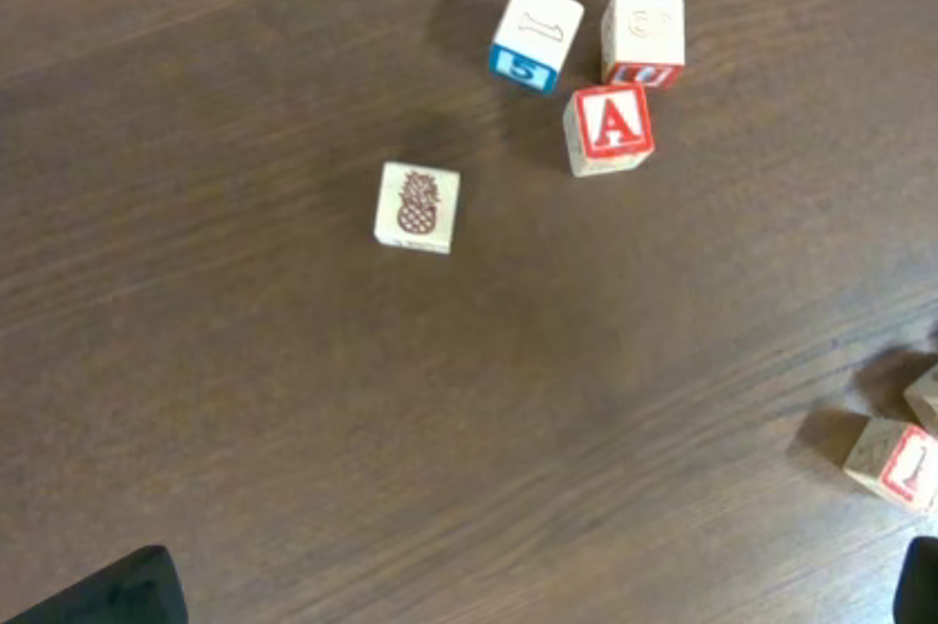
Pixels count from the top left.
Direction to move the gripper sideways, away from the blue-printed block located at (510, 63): right.
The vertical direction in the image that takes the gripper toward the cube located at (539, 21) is up.
